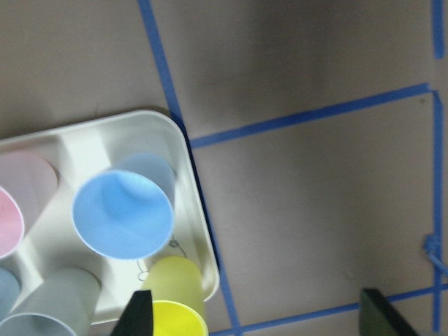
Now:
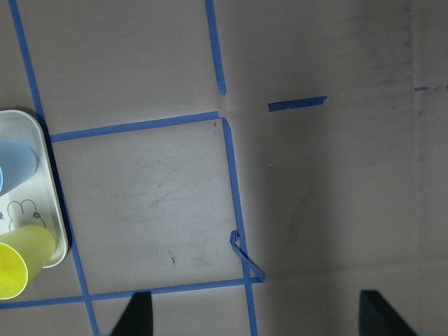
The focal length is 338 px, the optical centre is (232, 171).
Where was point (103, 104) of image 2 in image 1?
[265, 89]
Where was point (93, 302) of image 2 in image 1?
[245, 335]
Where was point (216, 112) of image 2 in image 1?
[426, 85]
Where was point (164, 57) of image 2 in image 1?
[358, 11]
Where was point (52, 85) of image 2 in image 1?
[192, 69]
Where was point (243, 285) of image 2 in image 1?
[430, 295]
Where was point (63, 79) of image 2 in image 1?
[208, 57]
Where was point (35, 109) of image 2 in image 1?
[169, 109]
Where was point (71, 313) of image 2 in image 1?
out of view
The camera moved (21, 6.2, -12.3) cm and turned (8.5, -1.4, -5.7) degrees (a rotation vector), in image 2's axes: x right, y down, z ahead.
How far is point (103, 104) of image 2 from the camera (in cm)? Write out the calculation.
Same point in image 1: (265, 89)
Lens distortion: small
Without the rotation = (265, 89) rotated by (-8.5, 1.4, 5.7) degrees = (278, 144)
Parallax in x = 278 - 103 = 175 px
Pixels from centre = 278 - 232 = 46 px
Depth = (focal length * move right - pixels from centre * move ahead) / parallax = (338 * 21 - 46 * (-12.3)) / 175 = (7098 - (-565.8)) / 175 = 7663.8 / 175 = 43.8 cm
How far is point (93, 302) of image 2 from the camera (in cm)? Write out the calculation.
Same point in image 1: (245, 335)
Lens distortion: small
Without the rotation = (245, 335) rotated by (-8.5, 1.4, 5.7) degrees = (234, 403)
Parallax in x = 234 - 93 = 141 px
Pixels from centre = 234 - 232 = 2 px
Depth = (focal length * move right - pixels from centre * move ahead) / parallax = (338 * 21 - 2 * (-12.3)) / 141 = (7098 - (-24.6)) / 141 = 7122.6 / 141 = 50.5 cm
